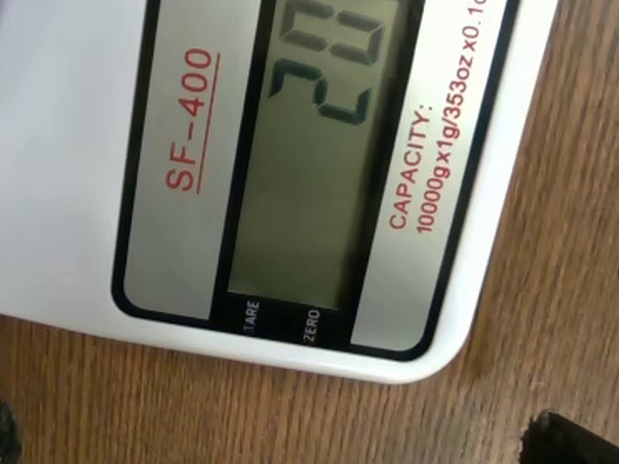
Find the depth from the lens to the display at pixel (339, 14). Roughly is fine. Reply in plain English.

The display at pixel (339, 14) is at a depth of 8 cm.

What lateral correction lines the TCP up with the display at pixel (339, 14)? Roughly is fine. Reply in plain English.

Lining my fingers up with the display at pixel (339, 14) takes a sideways move of 1 cm to the right.

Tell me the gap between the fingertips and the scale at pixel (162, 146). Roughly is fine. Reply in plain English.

The distance from the fingertips to the scale at pixel (162, 146) is 5 cm.

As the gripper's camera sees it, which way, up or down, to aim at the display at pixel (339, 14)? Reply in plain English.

In the camera picture, the vertical way to aim at the display at pixel (339, 14) is up.

